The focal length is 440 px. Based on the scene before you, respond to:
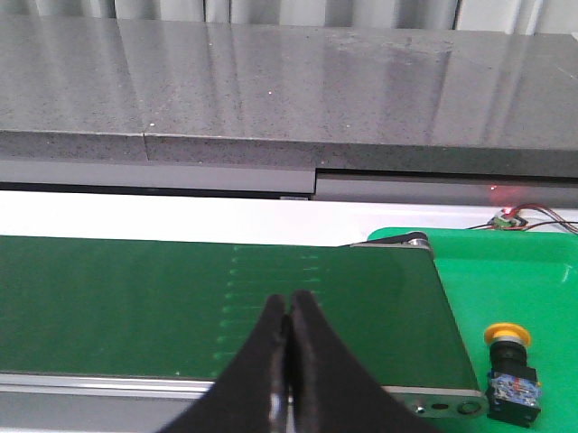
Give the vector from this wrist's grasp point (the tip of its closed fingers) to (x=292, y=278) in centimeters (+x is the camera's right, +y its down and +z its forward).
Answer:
(0.2, 3.2, 27.9)

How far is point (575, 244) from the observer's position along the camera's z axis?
0.509 m

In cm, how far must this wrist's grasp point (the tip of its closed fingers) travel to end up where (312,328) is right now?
2.6

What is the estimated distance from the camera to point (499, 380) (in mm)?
364

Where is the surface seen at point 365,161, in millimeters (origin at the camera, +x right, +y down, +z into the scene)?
(102, -58, 574)

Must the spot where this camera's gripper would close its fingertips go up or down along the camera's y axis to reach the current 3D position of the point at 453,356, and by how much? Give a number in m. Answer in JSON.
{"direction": "down", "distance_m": 0.080}

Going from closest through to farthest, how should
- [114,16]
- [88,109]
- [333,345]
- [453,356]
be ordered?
[333,345]
[453,356]
[88,109]
[114,16]

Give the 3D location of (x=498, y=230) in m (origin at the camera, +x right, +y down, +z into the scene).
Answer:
(0.247, 0.029, 0.523)

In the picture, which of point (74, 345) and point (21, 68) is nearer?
point (74, 345)

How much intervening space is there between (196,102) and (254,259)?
32.7cm

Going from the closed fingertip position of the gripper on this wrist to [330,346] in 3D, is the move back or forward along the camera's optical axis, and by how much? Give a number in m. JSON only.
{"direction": "back", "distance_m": 0.032}

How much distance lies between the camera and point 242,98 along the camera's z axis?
0.667 m

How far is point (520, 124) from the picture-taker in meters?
0.617

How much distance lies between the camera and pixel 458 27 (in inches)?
42.00

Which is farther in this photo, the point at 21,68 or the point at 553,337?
the point at 21,68

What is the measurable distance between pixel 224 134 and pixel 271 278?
0.242m

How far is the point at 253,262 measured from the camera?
16.19 inches

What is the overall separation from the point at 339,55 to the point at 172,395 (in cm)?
71.8

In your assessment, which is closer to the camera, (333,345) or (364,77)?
(333,345)

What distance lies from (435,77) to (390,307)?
21.21 inches

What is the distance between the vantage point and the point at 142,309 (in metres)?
0.363

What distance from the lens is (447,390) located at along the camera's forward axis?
0.310 meters

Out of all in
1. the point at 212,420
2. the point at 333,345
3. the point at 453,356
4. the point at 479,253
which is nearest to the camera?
the point at 212,420

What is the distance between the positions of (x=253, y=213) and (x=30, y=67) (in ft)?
1.570

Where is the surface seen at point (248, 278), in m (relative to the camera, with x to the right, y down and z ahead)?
(-0.033, 0.064, 0.394)

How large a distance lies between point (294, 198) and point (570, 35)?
2.873ft

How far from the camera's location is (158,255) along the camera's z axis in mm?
416
